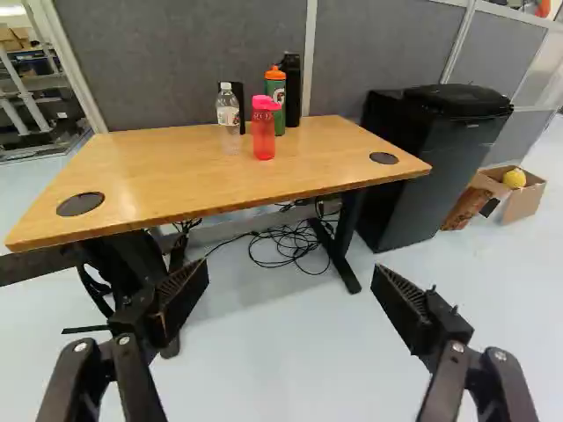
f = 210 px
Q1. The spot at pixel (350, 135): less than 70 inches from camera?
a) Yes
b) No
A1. a

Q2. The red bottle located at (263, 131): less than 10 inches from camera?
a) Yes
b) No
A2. b

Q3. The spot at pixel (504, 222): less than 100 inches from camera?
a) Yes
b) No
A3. a

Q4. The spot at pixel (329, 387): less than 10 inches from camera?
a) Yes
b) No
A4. b

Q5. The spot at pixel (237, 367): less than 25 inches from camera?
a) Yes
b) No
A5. b

